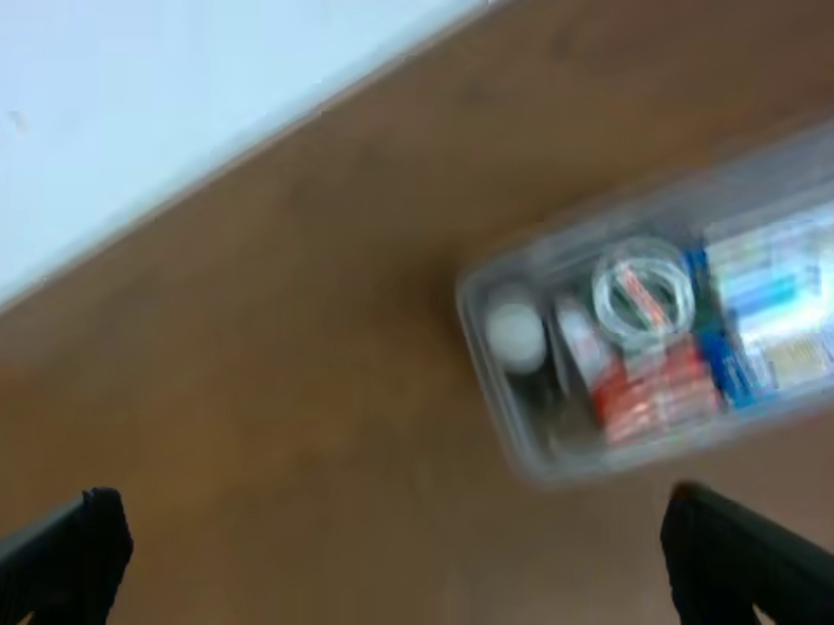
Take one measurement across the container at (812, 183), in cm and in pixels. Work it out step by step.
Real span ≈ 17.4 cm
Edge pixels: (683, 181), (774, 423)
Span in pixels = sqrt((774 - 683)^2 + (423 - 181)^2) = 259 px
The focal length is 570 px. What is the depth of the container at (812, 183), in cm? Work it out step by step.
Depth = focal length * real span / span in pixels = 570 * 17.4 / 259 = 38.3 cm
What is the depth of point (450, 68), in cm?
52.1
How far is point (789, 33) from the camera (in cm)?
41.2
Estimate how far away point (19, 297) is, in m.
0.65
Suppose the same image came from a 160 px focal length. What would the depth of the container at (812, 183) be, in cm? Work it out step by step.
Depth = focal length * real span / span in pixels = 160 * 17.4 / 259 = 10.7 cm
